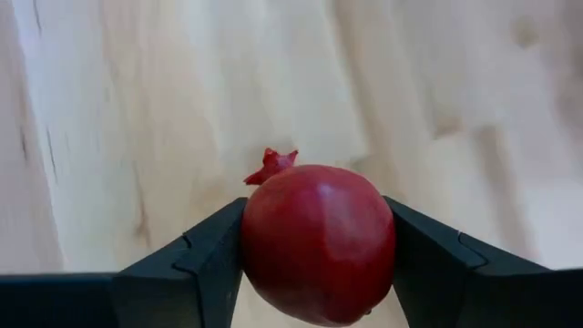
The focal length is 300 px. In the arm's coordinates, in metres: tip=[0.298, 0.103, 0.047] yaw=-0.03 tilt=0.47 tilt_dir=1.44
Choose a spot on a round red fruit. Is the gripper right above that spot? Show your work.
Round red fruit: pixel (319, 241)
Where the gripper would land: (317, 212)
Gap right in the picture: about -0.004 m
Gap up in the picture: about -0.005 m
Picture right, in the arm's axes = (cos(yaw), sin(yaw)) = (cos(-0.03), sin(-0.03)) = (1.000, -0.030)
Picture up, in the arm's axes = (-sin(yaw), cos(yaw)) = (0.030, 1.000)
Move = gap right * picture right + gap up * picture up = -0.004 * (1.000, -0.030) + (-0.005) * (0.030, 1.000) = (-0.004, -0.005) m
Goal = tip + move = (0.298, 0.103) + (-0.004, -0.005) = (0.294, 0.098) m
Length of the move = sqrt((-0.004)^2 + (-0.005)^2) = 0.006 m
Lined up (within 0.02 m)? 0.006 < 0.02, so yes
